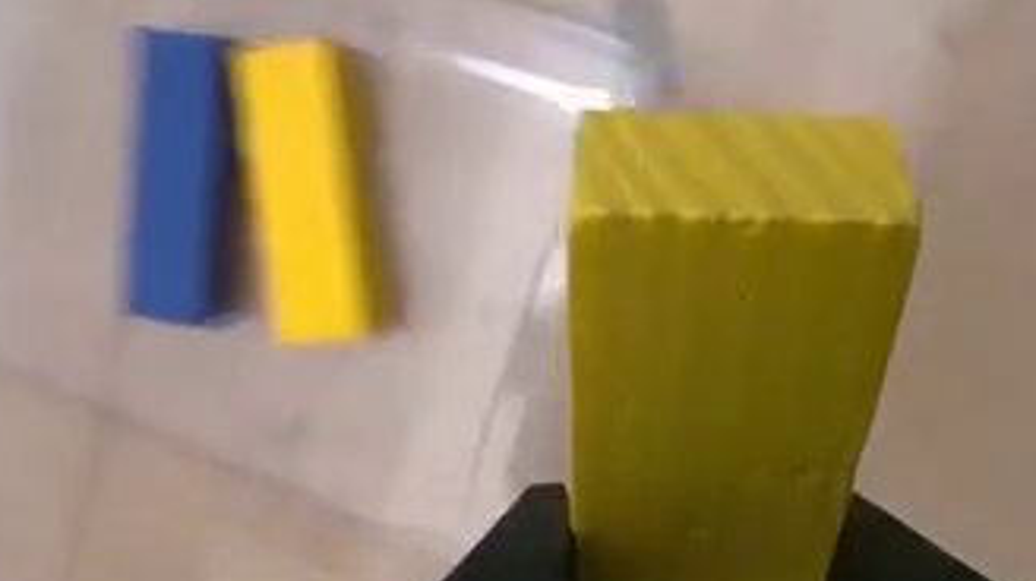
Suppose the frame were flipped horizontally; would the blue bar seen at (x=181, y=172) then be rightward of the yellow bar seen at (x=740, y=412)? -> yes
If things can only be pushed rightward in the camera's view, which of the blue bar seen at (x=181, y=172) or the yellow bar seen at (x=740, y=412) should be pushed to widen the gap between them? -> the yellow bar
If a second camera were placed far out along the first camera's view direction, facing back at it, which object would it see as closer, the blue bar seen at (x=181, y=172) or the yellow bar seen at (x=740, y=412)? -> the blue bar
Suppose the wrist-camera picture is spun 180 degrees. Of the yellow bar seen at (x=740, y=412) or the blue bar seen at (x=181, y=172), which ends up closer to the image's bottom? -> the blue bar
